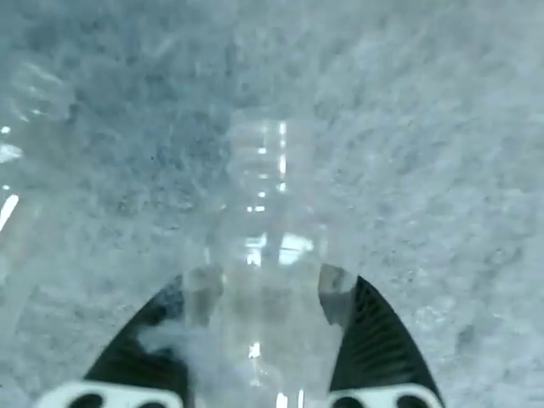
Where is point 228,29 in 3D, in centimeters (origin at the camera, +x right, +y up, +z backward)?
(-1.7, 5.7, -12.5)

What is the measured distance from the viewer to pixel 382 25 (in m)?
0.126

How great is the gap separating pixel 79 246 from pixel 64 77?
64 mm

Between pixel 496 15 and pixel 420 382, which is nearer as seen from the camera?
pixel 420 382

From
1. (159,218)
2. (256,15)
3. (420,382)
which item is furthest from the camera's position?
(159,218)

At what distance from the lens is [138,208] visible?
0.147m

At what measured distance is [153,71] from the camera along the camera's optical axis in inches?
5.10

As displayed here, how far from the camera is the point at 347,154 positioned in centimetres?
14.0

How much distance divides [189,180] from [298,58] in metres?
0.059

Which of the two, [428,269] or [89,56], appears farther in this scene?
[428,269]

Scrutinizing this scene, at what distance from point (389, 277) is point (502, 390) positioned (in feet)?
0.282

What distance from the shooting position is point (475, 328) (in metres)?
0.167

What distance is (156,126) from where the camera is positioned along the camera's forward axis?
136mm

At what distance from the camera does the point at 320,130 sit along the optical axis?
0.137 metres

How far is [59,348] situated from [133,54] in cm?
13.1

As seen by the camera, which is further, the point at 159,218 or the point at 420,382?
the point at 159,218

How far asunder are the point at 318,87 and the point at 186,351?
9.2 cm

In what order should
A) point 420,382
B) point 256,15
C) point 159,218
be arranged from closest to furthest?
1. point 420,382
2. point 256,15
3. point 159,218

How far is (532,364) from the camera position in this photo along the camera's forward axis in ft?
0.574

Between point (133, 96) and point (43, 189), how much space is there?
51mm

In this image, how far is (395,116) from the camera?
13.6cm

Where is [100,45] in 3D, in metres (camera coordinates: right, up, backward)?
(-0.059, 0.052, -0.126)

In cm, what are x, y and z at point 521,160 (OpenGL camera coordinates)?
(8.8, 1.6, -14.1)
